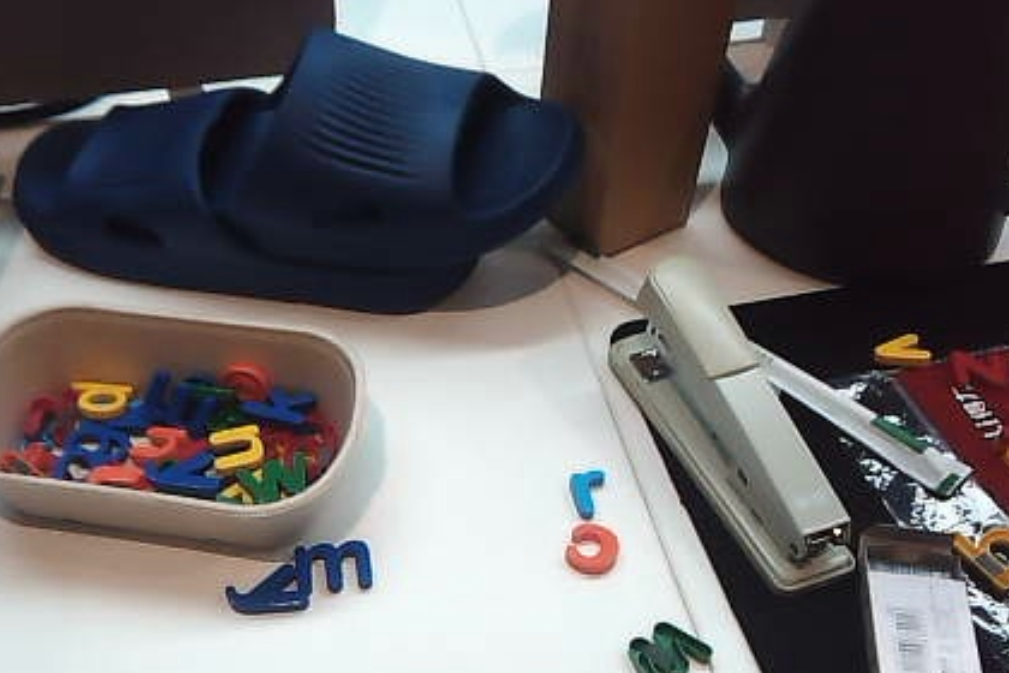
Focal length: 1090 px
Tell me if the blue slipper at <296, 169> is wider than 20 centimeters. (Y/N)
N
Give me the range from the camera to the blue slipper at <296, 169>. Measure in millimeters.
roughly 543 millimeters
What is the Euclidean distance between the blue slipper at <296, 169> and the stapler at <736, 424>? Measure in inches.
roughly 9.6 inches
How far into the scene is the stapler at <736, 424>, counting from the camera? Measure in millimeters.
roughly 466 millimeters
